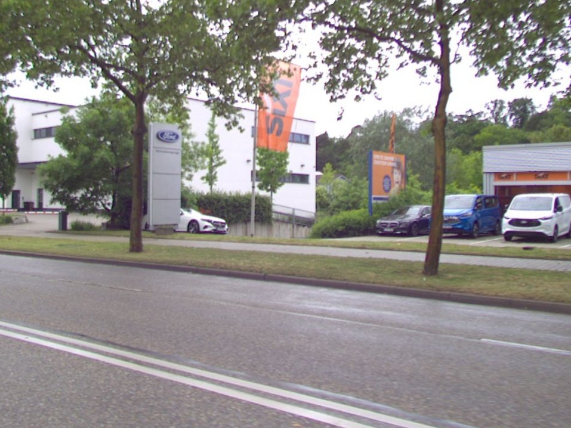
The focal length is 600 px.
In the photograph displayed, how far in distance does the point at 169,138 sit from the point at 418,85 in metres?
12.4

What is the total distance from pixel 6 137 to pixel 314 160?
1250 inches

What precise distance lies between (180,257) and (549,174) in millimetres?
21125

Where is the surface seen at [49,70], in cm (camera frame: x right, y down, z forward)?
(-539, -317, 1311)

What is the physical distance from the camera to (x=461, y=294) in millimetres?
10601

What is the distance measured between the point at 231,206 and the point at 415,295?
2523cm

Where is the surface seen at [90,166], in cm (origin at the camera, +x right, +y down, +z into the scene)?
(-883, -212, 2639)

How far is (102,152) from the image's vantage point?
2609cm

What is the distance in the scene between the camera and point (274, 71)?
52.2 feet

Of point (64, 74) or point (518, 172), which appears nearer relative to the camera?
point (64, 74)

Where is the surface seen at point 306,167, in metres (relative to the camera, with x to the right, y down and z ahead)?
(2.04, -4.50, 59.96)

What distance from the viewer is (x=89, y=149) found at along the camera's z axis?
28.1 metres

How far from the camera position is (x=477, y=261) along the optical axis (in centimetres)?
1538

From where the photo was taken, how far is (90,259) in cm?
1669

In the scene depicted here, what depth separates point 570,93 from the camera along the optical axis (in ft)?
62.8

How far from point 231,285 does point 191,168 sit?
2244cm

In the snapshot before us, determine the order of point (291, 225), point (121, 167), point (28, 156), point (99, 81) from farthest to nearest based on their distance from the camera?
point (28, 156) → point (291, 225) → point (121, 167) → point (99, 81)

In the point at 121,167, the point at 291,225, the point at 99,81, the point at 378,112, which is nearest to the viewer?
the point at 99,81

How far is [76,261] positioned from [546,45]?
510 inches

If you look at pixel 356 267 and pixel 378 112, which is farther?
pixel 378 112

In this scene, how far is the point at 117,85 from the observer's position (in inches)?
786

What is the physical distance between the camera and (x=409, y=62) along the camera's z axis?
537 inches
